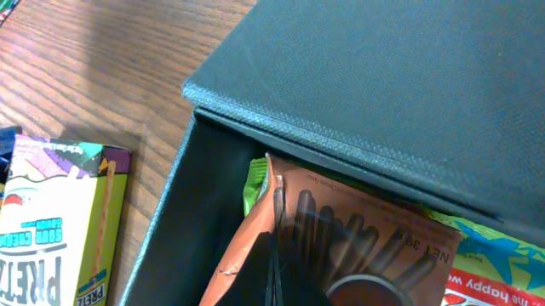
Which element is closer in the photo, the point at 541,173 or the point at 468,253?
the point at 541,173

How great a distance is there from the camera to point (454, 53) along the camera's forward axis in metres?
0.073

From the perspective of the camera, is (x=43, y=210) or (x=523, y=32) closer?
(x=523, y=32)

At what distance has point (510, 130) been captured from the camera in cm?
6.1

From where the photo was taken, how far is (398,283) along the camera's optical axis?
0.281ft

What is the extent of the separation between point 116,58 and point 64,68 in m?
0.055

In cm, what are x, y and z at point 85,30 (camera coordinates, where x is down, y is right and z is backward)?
(-9.7, -14.7, -21.8)

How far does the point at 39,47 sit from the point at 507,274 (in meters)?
0.341

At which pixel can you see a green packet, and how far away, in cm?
(254, 180), 12.0 cm

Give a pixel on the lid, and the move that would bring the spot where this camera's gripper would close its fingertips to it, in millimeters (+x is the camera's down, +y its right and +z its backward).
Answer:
(383,85), offset (-52, 30, 24)

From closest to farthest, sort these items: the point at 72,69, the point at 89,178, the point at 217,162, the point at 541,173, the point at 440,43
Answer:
the point at 541,173
the point at 440,43
the point at 217,162
the point at 89,178
the point at 72,69

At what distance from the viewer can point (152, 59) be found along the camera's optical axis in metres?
0.191

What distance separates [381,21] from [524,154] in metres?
0.051

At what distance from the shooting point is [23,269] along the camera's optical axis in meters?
0.167

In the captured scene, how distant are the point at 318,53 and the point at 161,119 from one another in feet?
0.440

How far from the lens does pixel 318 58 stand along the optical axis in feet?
0.256

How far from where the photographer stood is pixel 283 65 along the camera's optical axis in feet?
0.255

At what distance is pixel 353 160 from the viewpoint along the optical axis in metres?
0.065

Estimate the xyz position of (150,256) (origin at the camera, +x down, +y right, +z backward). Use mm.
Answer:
(31, -35, -81)
